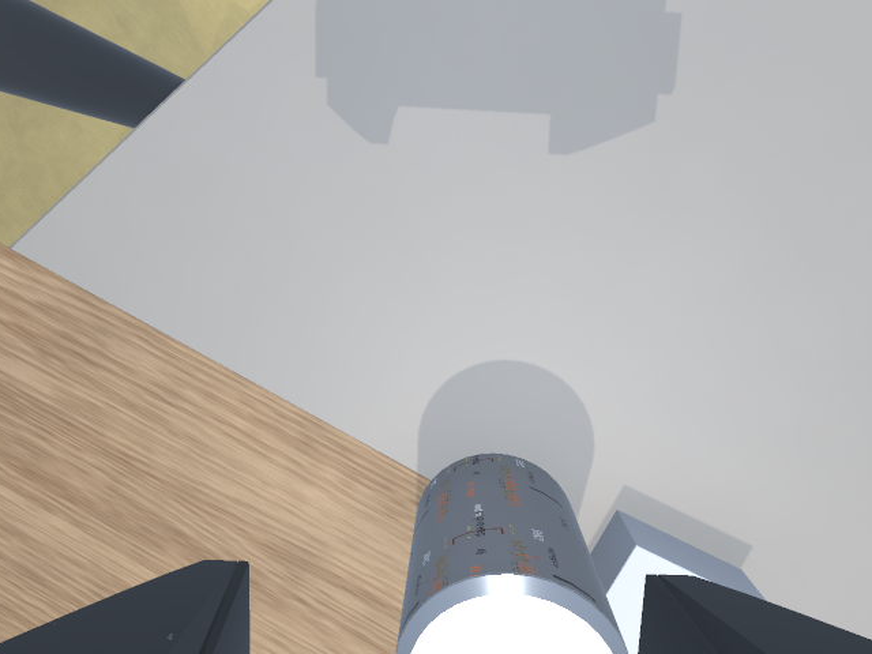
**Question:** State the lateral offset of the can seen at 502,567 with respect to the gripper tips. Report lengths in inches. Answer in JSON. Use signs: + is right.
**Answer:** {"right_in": 1.1}

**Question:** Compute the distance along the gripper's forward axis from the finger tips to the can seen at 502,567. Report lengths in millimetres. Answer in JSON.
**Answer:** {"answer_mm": 96}

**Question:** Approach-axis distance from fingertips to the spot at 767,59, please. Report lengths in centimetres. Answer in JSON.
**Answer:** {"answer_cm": 18.6}

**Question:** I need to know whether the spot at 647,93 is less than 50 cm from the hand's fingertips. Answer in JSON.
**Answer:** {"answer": true}

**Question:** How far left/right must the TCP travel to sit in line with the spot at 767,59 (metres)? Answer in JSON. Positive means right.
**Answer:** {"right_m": 0.144}

